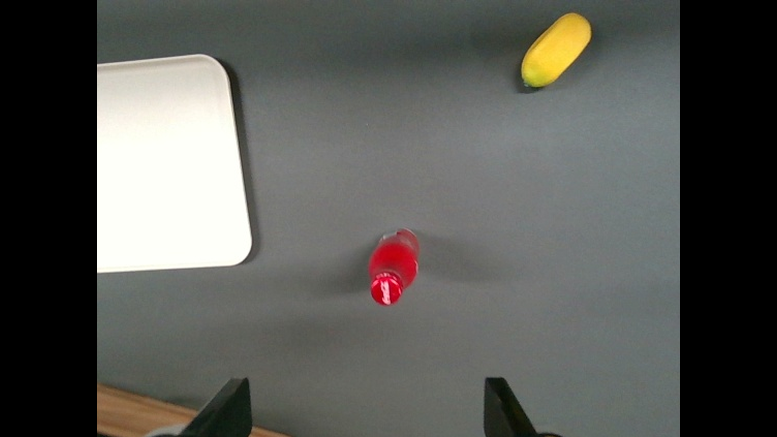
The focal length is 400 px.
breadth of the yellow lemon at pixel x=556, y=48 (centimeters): 4.8
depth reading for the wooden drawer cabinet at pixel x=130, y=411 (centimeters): 56.0
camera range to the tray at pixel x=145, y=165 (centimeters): 52.4
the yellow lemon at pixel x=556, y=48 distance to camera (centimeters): 42.2
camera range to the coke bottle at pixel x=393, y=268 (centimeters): 37.5
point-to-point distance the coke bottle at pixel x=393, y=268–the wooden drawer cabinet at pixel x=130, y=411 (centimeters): 46.7
